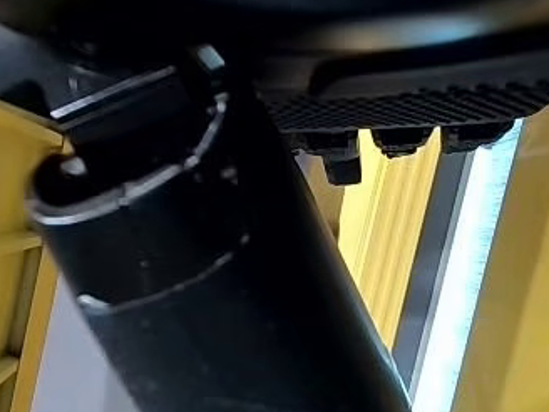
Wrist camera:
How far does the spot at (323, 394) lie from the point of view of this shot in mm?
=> About 66 millimetres
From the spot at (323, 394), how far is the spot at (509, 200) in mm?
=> About 905 millimetres
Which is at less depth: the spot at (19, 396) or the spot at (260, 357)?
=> The spot at (260, 357)
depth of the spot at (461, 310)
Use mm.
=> About 946 millimetres
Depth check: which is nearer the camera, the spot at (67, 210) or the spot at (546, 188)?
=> The spot at (67, 210)
